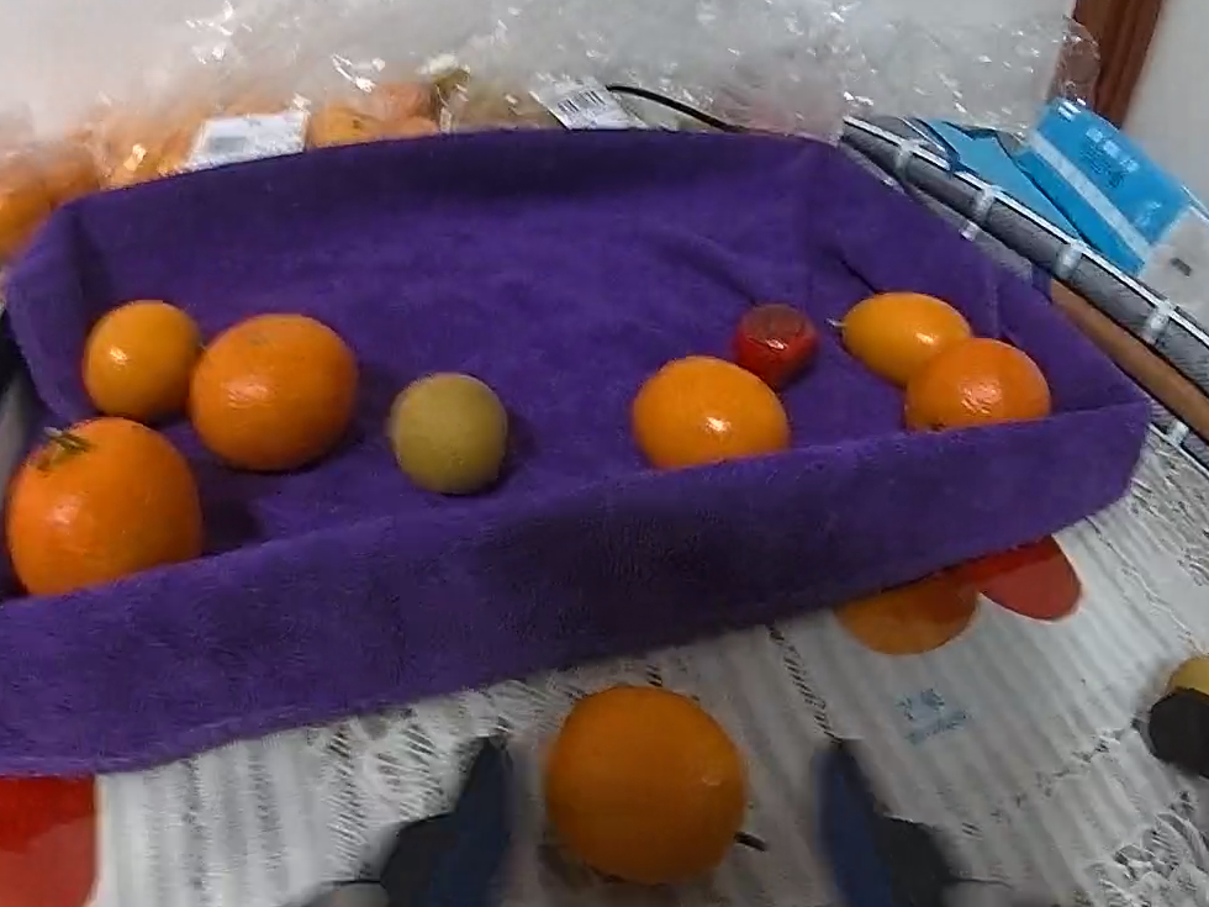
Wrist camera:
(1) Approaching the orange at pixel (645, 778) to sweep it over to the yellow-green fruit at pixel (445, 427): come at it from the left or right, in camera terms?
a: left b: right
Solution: b
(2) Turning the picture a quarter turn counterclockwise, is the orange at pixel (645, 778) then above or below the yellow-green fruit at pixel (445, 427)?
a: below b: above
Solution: b
